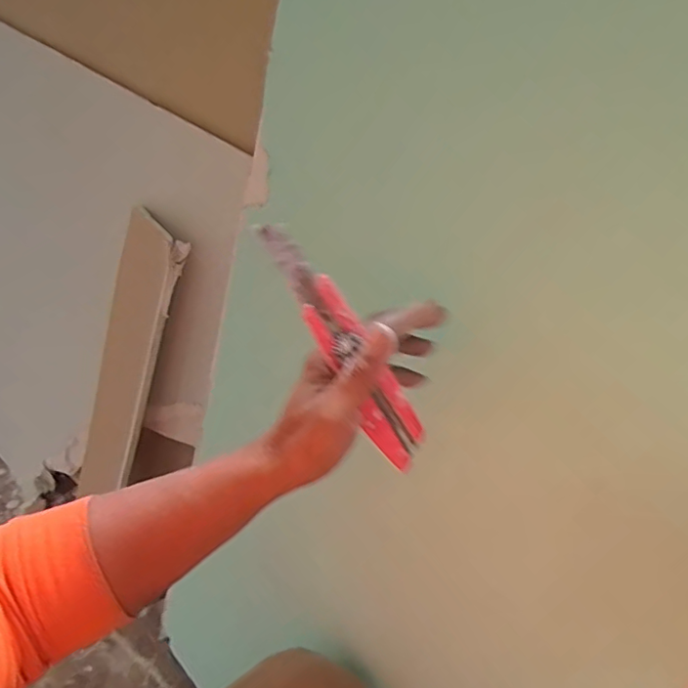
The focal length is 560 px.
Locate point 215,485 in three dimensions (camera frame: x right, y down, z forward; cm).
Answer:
(-8.5, 9.4, 37.5)

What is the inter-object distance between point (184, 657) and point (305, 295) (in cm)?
77.0

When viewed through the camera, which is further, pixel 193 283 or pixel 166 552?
pixel 193 283

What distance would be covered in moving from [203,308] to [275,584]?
0.480m

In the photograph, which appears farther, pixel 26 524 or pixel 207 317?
pixel 207 317

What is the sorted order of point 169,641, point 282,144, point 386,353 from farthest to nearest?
point 169,641, point 282,144, point 386,353

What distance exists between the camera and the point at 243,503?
38.0cm

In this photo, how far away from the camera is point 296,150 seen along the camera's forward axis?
24.49 inches

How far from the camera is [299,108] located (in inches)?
23.87

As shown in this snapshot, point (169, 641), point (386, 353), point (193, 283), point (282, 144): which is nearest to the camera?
point (386, 353)

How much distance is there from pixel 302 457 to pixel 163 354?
0.446 meters

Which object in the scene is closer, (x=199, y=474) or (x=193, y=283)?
(x=199, y=474)

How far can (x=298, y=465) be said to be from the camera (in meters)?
0.367

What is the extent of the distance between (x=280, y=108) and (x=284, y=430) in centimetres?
38.2

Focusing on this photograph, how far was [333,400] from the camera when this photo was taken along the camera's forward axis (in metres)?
0.349

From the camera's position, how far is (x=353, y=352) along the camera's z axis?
356 mm

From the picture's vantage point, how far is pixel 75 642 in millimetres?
391

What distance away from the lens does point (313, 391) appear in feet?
1.200

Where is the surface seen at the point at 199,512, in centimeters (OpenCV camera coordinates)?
(-9.5, 11.2, 37.4)

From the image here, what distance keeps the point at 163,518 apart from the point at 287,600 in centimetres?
59.9

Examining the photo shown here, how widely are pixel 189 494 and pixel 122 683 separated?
0.693m

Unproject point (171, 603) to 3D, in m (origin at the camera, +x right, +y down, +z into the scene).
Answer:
(-0.278, 0.418, 0.909)

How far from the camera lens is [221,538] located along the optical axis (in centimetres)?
39.8
